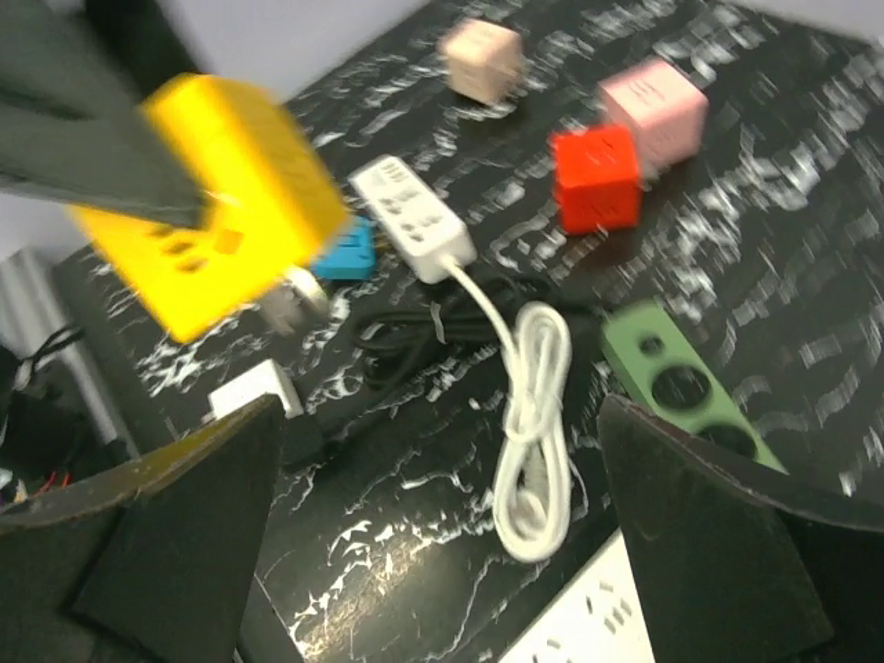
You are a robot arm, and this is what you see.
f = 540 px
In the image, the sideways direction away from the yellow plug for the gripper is right.
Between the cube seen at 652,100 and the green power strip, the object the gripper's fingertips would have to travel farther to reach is the cube.
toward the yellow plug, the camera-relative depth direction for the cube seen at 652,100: closer
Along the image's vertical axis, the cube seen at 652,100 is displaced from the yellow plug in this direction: up.
